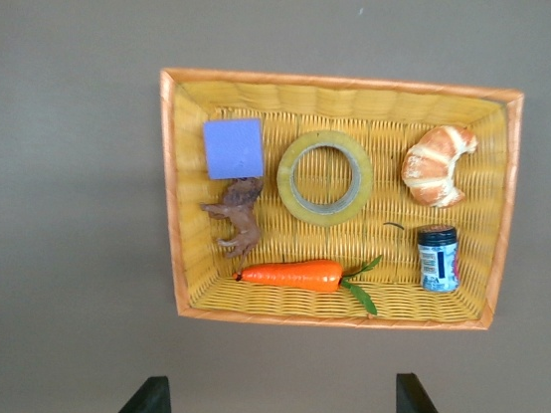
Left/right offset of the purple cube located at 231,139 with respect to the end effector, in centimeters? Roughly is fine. 7 cm to the left
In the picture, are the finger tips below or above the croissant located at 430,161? below
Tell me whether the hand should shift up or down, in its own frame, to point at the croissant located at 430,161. up
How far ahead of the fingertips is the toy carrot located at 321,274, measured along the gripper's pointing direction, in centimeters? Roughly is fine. 33 cm
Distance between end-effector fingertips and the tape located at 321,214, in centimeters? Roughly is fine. 31 cm
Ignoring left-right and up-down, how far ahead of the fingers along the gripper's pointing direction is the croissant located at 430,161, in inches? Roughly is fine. 12 in
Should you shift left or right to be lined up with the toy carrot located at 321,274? right
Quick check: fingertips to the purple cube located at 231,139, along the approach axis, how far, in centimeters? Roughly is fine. 27 cm
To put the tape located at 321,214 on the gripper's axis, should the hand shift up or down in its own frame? up
